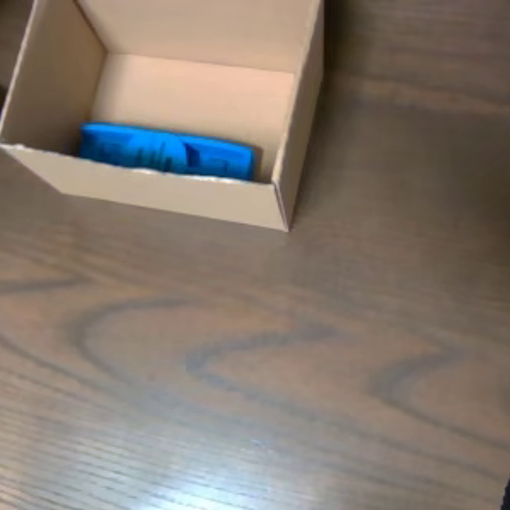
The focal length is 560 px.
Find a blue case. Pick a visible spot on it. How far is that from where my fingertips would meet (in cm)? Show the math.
Where the fingertips would meet: pixel (234, 507), depth ≈ 9.5 cm
Blue case: pixel (125, 145), depth ≈ 42.3 cm
Forward = object depth - fingertip depth = 42.3 - 9.5 = 32.8 cm
Right of the fingertips ≈ -8.4 cm
Down from the fingertips ≈ -15.6 cm
Total distance = √(forward² + right² + down²) = √(32.8² + (-8.4)² + (-15.6)²) = 37.3 cm
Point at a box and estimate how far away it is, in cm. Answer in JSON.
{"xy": [193, 67], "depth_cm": 45.5}
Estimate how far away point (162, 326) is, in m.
0.424
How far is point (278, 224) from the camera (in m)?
0.407
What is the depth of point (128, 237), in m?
0.440
